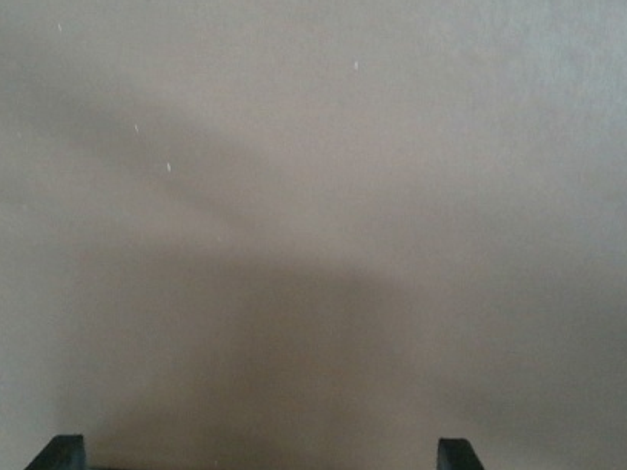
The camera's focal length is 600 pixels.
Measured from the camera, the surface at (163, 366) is 35.9 cm away.
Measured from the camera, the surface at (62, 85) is 29.8 cm away.
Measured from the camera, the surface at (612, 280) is 33.7 cm away.
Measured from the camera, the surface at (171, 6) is 28.4 cm away.
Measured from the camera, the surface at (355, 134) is 30.7 cm away.
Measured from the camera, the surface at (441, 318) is 34.6 cm away.
